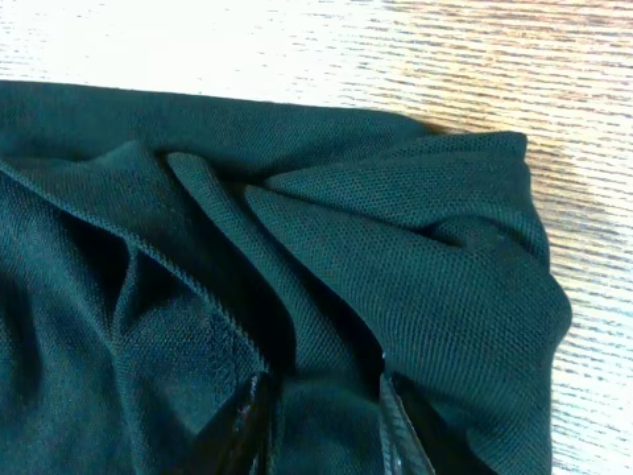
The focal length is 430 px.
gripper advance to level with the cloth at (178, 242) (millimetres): 22
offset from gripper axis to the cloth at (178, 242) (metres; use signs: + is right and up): [-0.038, 0.027]
